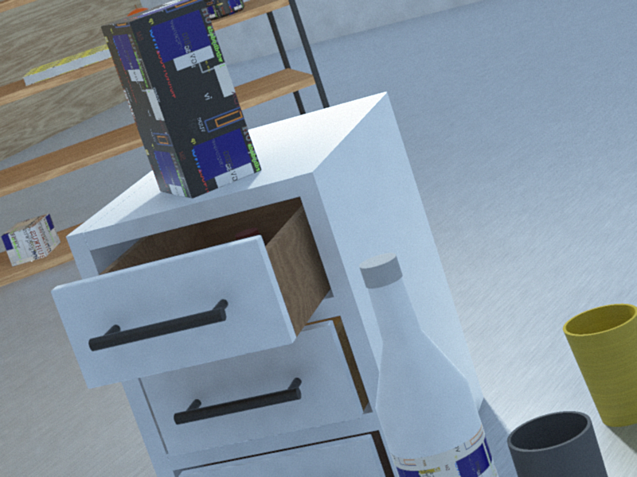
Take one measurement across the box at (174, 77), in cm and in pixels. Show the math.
True size ≈ 16.9 cm
Edge pixels: (150, 9), (214, 188)
Apparent size = sqrt((214 - 150)^2 + (188 - 9)^2) = 190 px
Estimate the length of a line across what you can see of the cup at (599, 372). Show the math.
True size ≈ 10.7 cm
Edge pixels: (599, 307), (599, 414)
Apparent size = 414 - 307 = 107 px
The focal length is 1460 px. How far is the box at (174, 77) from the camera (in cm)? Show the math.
Distance from the camera = focal length * true size / apparent size = 1460 * 16.9 / 190 = 129.9 cm
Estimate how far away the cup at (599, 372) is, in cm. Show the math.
Distance from the camera = focal length * true size / apparent size = 1460 * 10.7 / 107 = 146.0 cm
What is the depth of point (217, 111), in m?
1.31
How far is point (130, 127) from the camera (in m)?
3.28
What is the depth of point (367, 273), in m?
1.12
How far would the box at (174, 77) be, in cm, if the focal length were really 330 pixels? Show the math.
Distance from the camera = focal length * true size / apparent size = 330 * 16.9 / 190 = 29.4 cm
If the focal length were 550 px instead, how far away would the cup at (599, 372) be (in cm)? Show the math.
Distance from the camera = focal length * true size / apparent size = 550 * 10.7 / 107 = 55.0 cm
